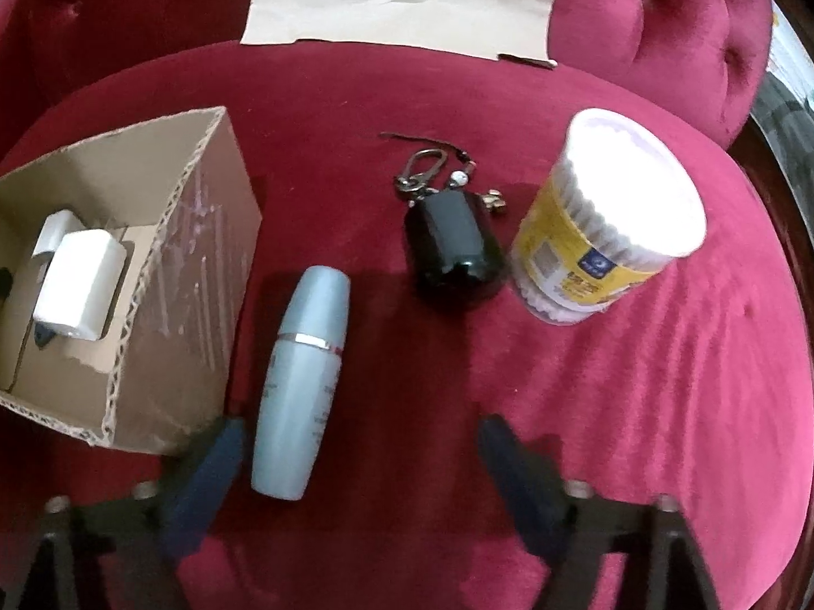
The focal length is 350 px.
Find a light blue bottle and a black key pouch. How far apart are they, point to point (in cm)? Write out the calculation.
Light blue bottle: at (301, 383), depth ≈ 11.8 cm
Black key pouch: at (455, 247), depth ≈ 12.6 cm
Offset across the image ≈ 7.5 cm
Depth offset = 12.6 − 11.8 = 0.8 cm
Distance = √(offset across the image² + depth offset²) = √(7.5² + 0.8²) = 7.5 cm
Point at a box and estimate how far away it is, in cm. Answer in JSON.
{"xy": [188, 293], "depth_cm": 9.8}
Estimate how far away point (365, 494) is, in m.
0.123
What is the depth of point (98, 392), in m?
0.130
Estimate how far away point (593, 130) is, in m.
0.087
